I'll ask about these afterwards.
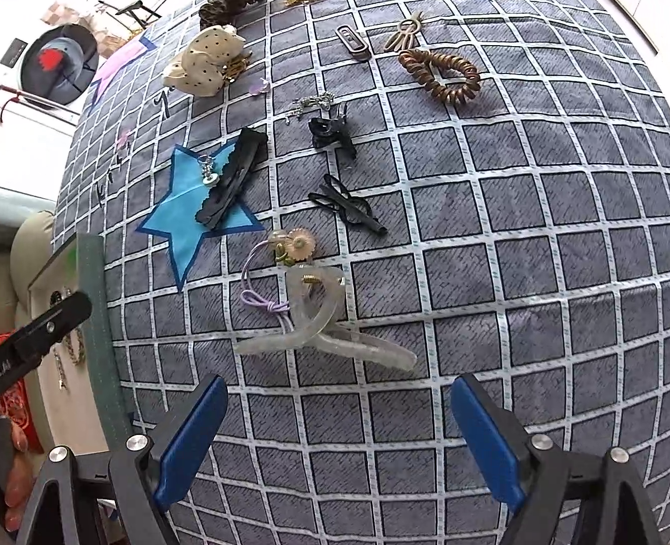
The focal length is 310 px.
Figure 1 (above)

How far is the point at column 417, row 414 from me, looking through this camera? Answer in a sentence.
It's roughly 16.5 cm from the lens.
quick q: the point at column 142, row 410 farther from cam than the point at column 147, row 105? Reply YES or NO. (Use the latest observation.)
NO
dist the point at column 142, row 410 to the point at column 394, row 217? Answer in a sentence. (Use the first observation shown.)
It comes to 27.0 cm.
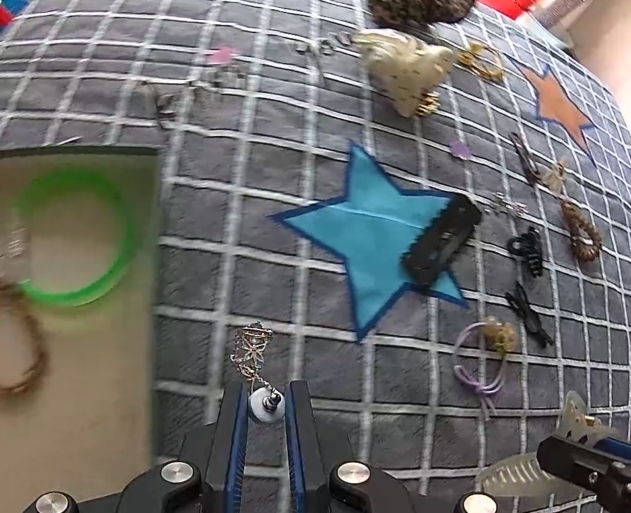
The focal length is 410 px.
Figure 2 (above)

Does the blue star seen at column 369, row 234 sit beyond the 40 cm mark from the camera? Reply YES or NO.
NO
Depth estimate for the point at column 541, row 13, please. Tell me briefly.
Depth: 151.2 cm.
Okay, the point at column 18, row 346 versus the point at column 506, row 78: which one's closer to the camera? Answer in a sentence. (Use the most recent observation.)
The point at column 18, row 346 is in front.
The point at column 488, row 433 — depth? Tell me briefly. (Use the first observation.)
About 7.1 cm from the camera.
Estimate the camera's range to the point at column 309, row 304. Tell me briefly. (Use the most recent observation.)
Depth: 22.9 cm.
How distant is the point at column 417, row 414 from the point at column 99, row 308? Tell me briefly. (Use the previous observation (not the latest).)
roughly 30.0 cm
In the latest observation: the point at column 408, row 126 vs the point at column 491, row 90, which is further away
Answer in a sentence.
The point at column 491, row 90 is farther.
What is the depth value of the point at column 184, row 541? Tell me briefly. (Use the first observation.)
Looks like 20.2 cm.
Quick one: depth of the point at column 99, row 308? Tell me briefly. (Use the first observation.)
Depth: 24.4 cm.
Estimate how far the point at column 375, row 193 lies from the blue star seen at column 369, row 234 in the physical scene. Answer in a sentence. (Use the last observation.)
That's roughly 3.2 cm.
